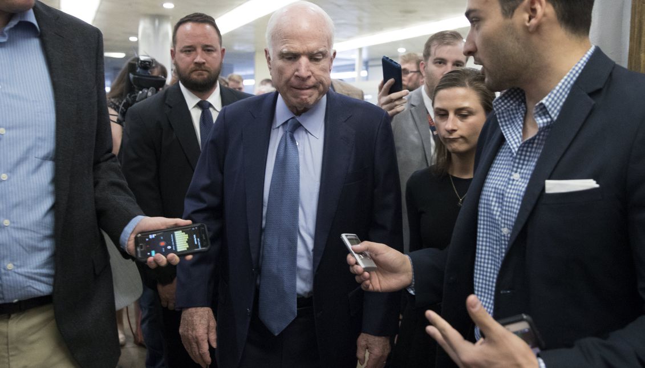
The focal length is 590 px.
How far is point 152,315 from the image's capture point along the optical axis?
3838mm

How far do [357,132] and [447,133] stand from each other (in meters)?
0.49

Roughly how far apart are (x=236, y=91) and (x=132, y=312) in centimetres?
323

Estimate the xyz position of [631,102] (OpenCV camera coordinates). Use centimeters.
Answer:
(66, -17, 126)

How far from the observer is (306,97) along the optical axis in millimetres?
2195

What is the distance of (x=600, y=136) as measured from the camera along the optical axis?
1269mm

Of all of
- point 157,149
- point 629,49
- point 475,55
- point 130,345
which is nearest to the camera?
point 475,55

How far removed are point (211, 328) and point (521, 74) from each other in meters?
1.44

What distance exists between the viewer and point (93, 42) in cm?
193

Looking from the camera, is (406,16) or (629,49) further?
(406,16)

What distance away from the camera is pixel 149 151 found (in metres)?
3.10

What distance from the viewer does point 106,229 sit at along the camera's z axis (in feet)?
6.31

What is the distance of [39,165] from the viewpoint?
5.73ft

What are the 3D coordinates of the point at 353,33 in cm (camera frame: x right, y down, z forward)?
(78, -376, 1473)

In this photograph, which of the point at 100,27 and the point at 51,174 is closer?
the point at 51,174

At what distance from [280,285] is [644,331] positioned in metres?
1.23

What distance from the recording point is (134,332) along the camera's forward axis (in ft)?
16.2

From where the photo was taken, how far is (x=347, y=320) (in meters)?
2.21

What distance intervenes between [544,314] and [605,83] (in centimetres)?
54

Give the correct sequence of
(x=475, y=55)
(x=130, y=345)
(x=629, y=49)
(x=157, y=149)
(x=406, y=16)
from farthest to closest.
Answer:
(x=406, y=16) > (x=130, y=345) > (x=157, y=149) > (x=629, y=49) > (x=475, y=55)

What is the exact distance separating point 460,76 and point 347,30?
12157 mm

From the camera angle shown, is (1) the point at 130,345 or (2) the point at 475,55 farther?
(1) the point at 130,345

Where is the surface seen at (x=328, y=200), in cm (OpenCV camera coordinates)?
(2, 6, 213)
